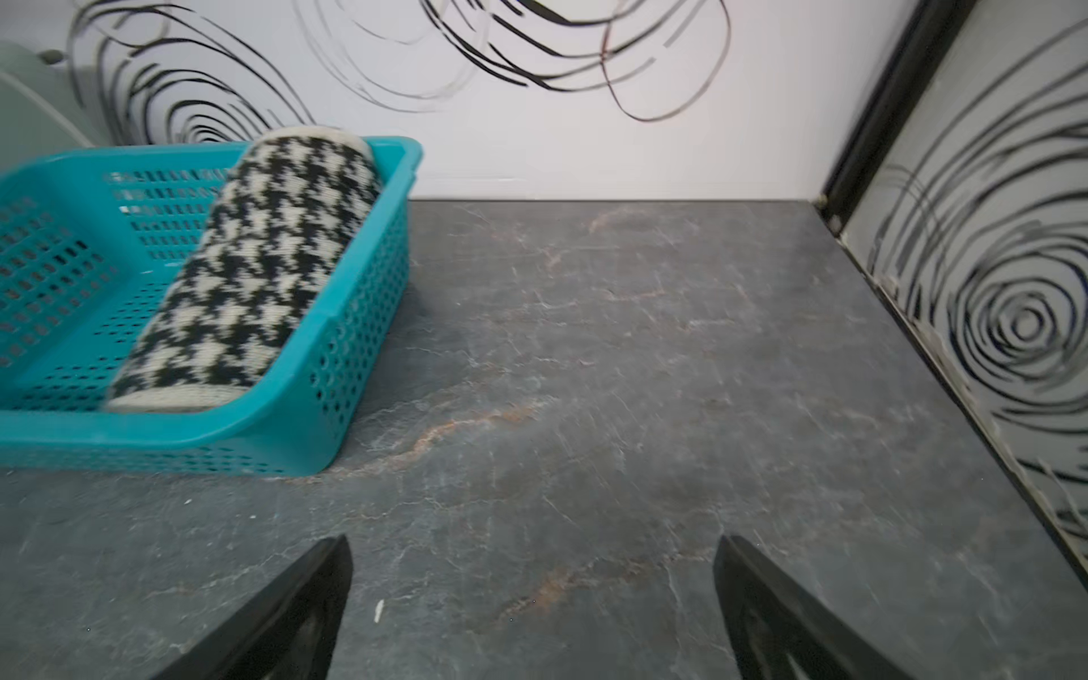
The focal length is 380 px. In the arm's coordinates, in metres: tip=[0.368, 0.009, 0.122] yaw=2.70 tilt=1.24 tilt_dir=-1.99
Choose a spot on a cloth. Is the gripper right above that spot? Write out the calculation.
Cloth: pixel (289, 211)
Spot straight below the gripper: (554, 644)
Gap right in the image ≈ -0.170 m
Gap up in the image ≈ 0.207 m
Image right, in the arm's axes = (cos(yaw), sin(yaw)) = (cos(2.70), sin(2.70)) = (-0.904, 0.427)
Image up, in the arm's axes = (-sin(yaw), cos(yaw)) = (-0.427, -0.904)
Move = gap right · image right + gap up · image up = -0.170 · (-0.904, 0.427) + 0.207 · (-0.427, -0.904) = (0.065, -0.260) m
New position = tip + move = (0.368, 0.009) + (0.065, -0.260) = (0.433, -0.251) m
Length of the move = √(0.065² + (-0.260)²) = 0.268 m
Lined up (within 0.02 m)? 0.268 ≥ 0.02, so no
